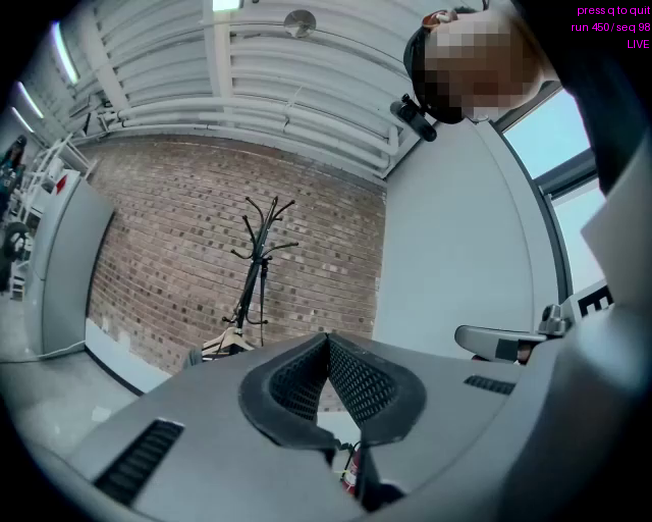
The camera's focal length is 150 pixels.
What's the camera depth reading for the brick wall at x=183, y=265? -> 0.884 m
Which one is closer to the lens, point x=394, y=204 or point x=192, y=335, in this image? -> Point x=192, y=335
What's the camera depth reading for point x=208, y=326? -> 0.856 m
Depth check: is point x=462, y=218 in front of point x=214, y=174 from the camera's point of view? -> Yes
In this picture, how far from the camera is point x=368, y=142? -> 1.071 m
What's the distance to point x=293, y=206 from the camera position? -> 1.217 m
